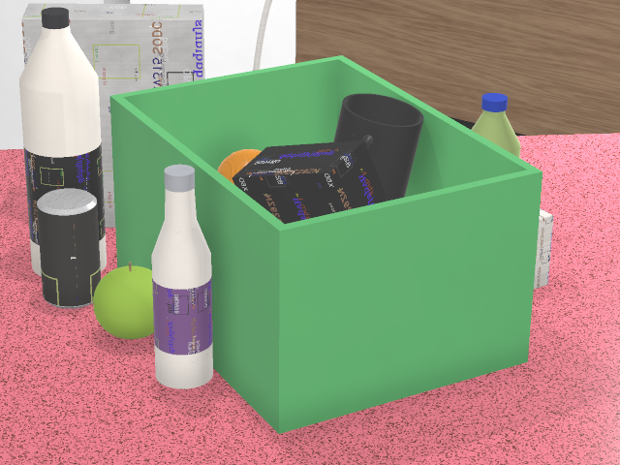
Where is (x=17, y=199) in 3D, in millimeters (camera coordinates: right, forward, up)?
(-376, 2082, 43)

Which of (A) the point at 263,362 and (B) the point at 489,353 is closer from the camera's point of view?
(A) the point at 263,362

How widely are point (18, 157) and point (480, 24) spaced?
2.711m

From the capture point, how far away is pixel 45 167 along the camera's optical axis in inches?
71.53

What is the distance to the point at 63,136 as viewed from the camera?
1799 mm

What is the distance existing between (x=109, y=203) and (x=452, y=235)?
55.6cm

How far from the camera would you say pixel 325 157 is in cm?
166.9

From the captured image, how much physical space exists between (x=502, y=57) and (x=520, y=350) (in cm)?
309.5

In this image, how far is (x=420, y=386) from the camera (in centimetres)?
165.3

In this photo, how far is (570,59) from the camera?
459.6cm

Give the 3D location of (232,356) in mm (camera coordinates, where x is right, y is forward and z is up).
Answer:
(-79, 1648, -127)

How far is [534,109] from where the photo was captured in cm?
471.9

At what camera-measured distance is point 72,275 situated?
1.792 meters

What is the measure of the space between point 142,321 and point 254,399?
0.560 ft

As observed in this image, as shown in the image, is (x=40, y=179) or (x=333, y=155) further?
(x=40, y=179)

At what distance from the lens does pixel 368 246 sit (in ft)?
5.081

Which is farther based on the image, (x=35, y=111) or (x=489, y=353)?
(x=35, y=111)
